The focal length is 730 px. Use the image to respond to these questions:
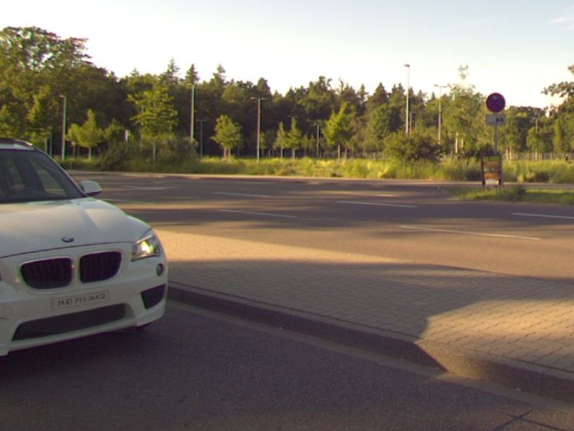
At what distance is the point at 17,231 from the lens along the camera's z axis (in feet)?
19.2

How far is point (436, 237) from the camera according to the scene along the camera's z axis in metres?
11.8

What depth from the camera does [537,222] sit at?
1382 centimetres

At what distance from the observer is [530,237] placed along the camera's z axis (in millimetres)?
11543

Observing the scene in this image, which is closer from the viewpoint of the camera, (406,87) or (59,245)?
(59,245)

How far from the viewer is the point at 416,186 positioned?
28.5m

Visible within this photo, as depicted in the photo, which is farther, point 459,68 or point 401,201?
point 459,68

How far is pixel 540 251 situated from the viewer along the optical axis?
382 inches

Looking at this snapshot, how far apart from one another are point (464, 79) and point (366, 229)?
4319 cm

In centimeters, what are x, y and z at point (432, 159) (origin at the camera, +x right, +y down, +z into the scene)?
(674, -245, 3340)

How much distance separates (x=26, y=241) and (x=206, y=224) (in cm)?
927

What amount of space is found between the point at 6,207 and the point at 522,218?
1097cm

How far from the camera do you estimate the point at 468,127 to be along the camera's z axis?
31.7 m

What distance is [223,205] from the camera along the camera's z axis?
20.2m

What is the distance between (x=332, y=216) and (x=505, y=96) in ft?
25.2

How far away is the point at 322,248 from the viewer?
1067 centimetres

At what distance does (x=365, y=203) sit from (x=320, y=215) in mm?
3770

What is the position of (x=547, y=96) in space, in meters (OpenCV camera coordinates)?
(10.24, -4.48, 27.48)

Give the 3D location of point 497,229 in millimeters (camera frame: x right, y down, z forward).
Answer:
(3784, 275, 12835)

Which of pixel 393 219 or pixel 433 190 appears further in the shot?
pixel 433 190

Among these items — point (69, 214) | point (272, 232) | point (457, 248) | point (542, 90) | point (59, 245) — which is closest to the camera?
point (59, 245)

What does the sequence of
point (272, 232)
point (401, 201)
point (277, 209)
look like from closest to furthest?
point (272, 232)
point (277, 209)
point (401, 201)

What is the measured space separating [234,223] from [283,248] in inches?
166
